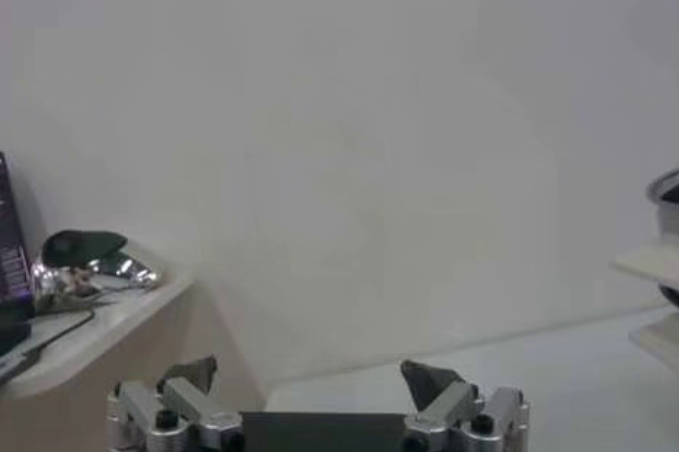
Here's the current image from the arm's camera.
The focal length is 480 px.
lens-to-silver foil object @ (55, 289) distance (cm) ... 69.2
